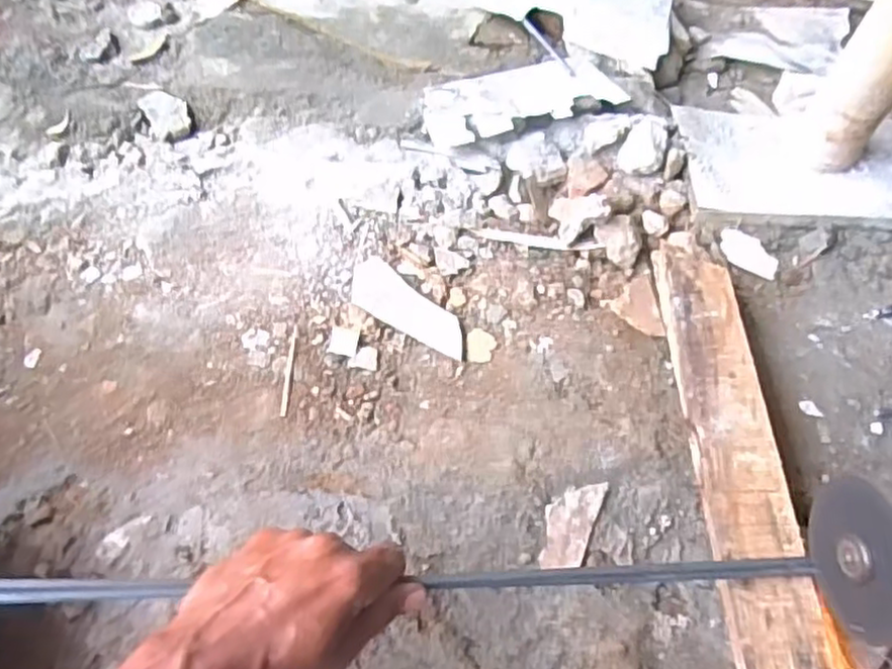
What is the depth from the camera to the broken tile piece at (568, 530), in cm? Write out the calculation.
Edges: (607, 482), (541, 567)
Real size across the line of sight: about 8.5 cm
Size in the image = sqrt((607 - 541)^2 + (567 - 482)^2) = 108 px
Focal length: about 700 px
Depth = focal length * real size / size in the image = 700 * 8.5 / 108 = 55.1 cm
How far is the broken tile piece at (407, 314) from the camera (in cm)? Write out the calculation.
Edges: (353, 272), (463, 341)
Real size across the line of sight: about 11.9 cm
Size in the image = sqrt((463 - 353)^2 + (341 - 272)^2) = 130 px
Depth = focal length * real size / size in the image = 700 * 11.9 / 130 = 64.1 cm
